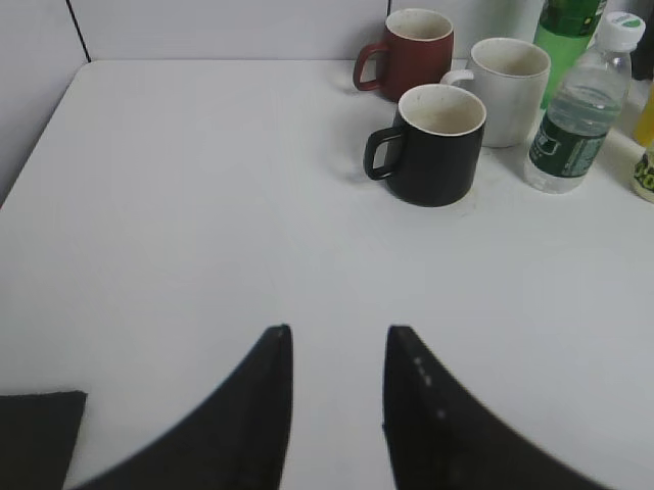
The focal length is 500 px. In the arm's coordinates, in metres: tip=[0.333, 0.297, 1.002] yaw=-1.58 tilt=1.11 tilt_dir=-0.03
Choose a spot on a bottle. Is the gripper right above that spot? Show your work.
Bottle: pixel (587, 102)
Going straight down, the gripper lands: below the picture
Error right in the picture ≈ 0.226 m
Error up in the picture ≈ 0.319 m
Picture right, in the arm's axes = (cos(yaw), sin(yaw)) = (cos(-1.58), sin(-1.58)) = (-0.009, -1.000)
Picture up, in the arm's axes = (-sin(yaw), cos(yaw)) = (1.000, -0.009)
Move = error right · picture right + error up · picture up = 0.226 · (-0.009, -1.000) + 0.319 · (1.000, -0.009) = (0.317, -0.229) m
Goal = tip + move = (0.333, 0.297) + (0.317, -0.229) = (0.650, 0.068) m
Length of the move = √(0.317² + (-0.229)²) = 0.391 m
Lined up (within 0.02 m)? 0.391 ≥ 0.02, so no
